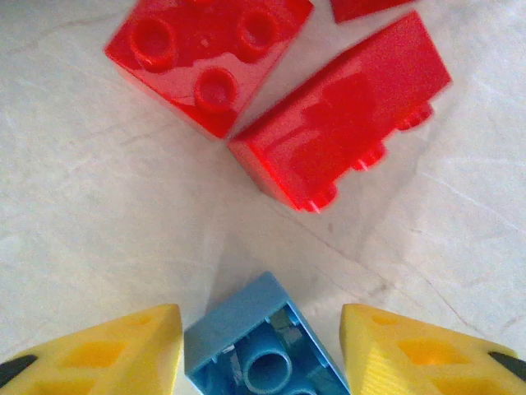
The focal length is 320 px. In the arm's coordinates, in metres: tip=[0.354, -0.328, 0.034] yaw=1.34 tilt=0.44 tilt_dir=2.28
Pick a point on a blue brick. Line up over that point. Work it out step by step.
Blue brick: at (247, 346)
Spot straight below the gripper: (261, 320)
Error right in the image ≈ -0.006 m
Error up in the image ≈ -0.001 m
Image right, in the arm's axes = (cos(yaw), sin(yaw)) = (cos(1.34), sin(1.34)) = (0.229, 0.973)
Image up, in the arm's axes = (-sin(yaw), cos(yaw)) = (-0.973, 0.229)
Move = error right × image right + error up × image up = -0.006 × (0.229, 0.973) + (-0.001) × (-0.973, 0.229) = (0.000, -0.006) m
Target = tip + move = (0.354, -0.328) + (0.000, -0.006) = (0.354, -0.334) m
Length of the move = √(0.000² + (-0.006)²) = 0.006 m
Already lined up (within 0.02 m)? 0.006 < 0.02, so yes
